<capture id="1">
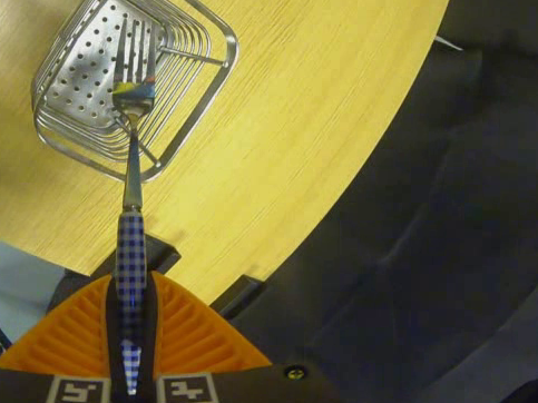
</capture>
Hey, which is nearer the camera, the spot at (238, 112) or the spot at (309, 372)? The spot at (309, 372)
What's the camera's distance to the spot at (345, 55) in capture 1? 36.8 cm
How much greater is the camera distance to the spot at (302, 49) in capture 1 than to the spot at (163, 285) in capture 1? 19.5 cm
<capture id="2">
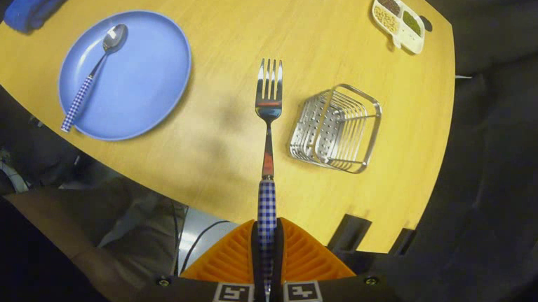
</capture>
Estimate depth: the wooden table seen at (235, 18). 30.7 cm
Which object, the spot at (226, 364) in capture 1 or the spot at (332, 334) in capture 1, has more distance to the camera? The spot at (332, 334) in capture 1
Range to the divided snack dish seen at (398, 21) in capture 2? 37.3 cm
